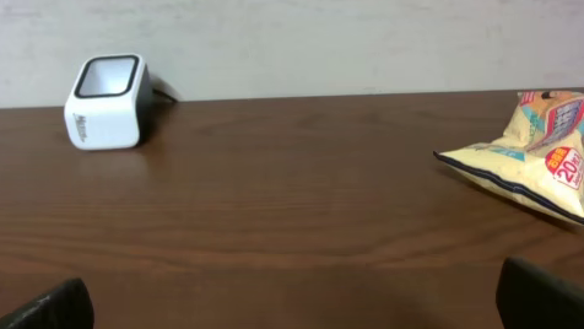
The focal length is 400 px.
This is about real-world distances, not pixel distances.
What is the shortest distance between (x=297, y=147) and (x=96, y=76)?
0.895 feet

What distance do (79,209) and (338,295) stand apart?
274 mm

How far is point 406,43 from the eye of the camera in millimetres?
563

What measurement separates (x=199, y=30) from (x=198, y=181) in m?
0.239

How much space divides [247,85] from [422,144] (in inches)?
10.63

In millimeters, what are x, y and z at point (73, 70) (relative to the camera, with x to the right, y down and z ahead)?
(-329, -141, 586)

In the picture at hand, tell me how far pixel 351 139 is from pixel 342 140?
1.1cm

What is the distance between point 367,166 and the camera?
1.461 ft

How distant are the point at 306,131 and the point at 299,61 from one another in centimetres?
12.2

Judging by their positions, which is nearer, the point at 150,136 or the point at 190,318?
the point at 190,318

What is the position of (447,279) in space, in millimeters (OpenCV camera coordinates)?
(119, 88, 309)

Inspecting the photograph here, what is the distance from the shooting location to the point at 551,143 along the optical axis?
0.362 m

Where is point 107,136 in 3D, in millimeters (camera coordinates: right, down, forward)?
(-224, -34, 477)

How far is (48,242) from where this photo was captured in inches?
14.13

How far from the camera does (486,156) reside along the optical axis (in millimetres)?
370

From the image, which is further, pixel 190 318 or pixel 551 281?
pixel 190 318

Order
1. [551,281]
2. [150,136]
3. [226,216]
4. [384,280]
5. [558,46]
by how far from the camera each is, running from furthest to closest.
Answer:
[558,46], [150,136], [226,216], [384,280], [551,281]

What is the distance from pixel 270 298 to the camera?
29.9 centimetres

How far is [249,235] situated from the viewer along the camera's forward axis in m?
0.358

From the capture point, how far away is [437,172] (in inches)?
16.96

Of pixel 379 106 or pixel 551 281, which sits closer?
pixel 551 281

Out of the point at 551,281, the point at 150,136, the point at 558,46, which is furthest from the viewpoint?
the point at 558,46

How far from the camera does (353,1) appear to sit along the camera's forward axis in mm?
531
